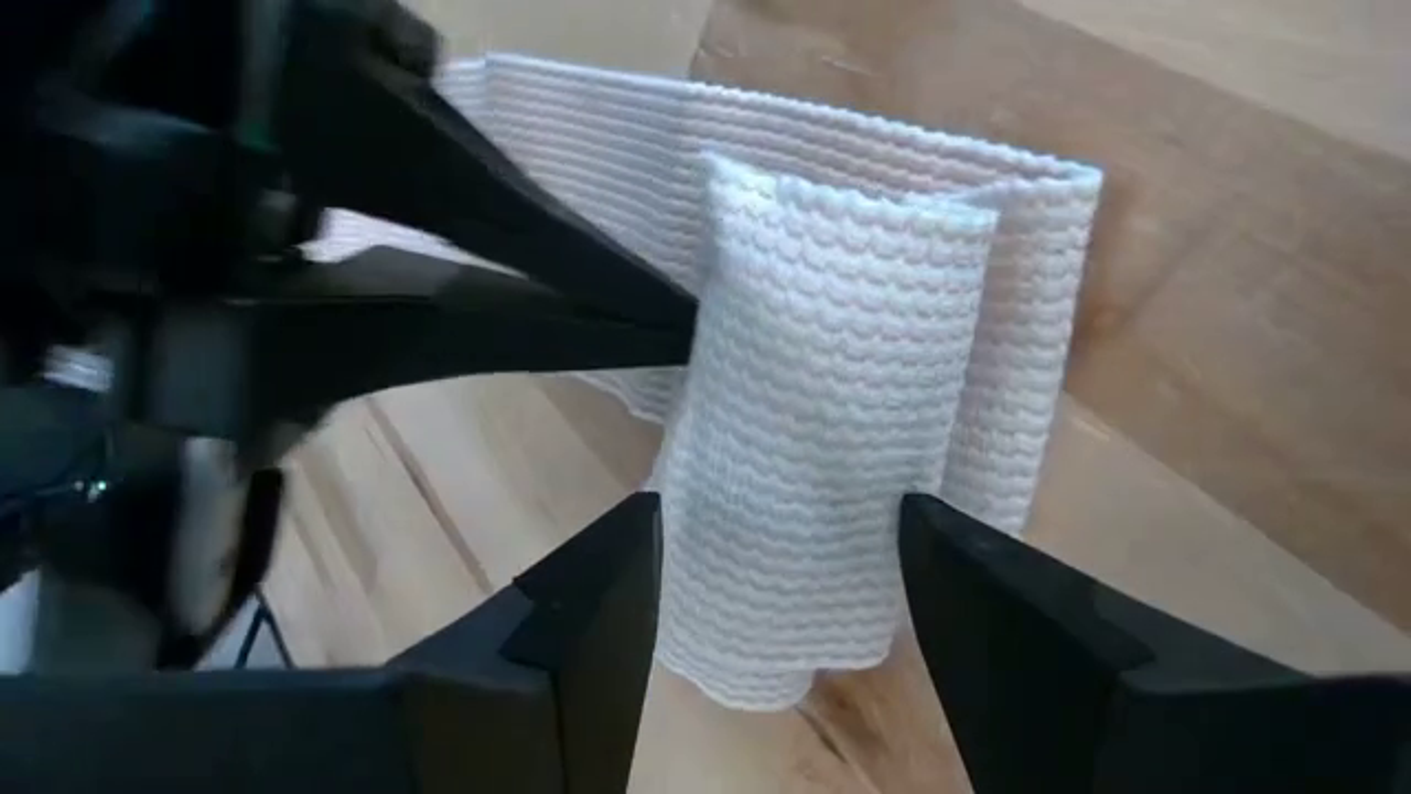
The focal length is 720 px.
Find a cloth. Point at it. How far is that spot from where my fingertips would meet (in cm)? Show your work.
Where the fingertips would meet: pixel (786, 521), depth ≈ 10.9 cm
Cloth: pixel (869, 239), depth ≈ 10.3 cm
Ahead = object depth − fingertip depth = 10.3 − 10.9 = -0.6 cm
Right of the fingertips ≈ 1.1 cm
Down from the fingertips ≈ -4.2 cm
Total distance = √(ahead² + right² + down²) = √((-0.6)² + 1.1² + (-4.2)²) = 4.4 cm
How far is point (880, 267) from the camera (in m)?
0.104
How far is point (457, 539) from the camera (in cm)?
25.5
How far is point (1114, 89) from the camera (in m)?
0.099
